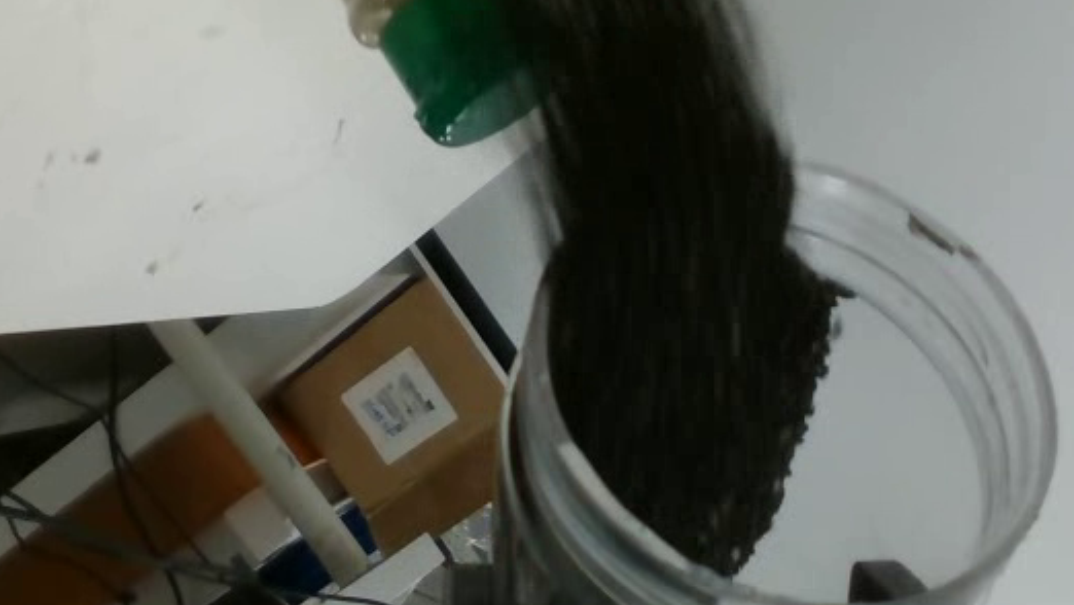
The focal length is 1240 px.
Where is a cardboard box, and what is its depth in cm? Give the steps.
Position in the image: (398, 404)
Endpoints: (351, 332), (476, 507)
Apparent span = √((476 − 351)² + (507 − 332)²) = 215 px
True span ≈ 24.2 cm
Distance = focal length × true span / apparent span = 1240 × 24.2 / 215 = 139.6 cm
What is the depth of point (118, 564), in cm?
138.5
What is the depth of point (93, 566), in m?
1.386
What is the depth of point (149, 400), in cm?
128.9
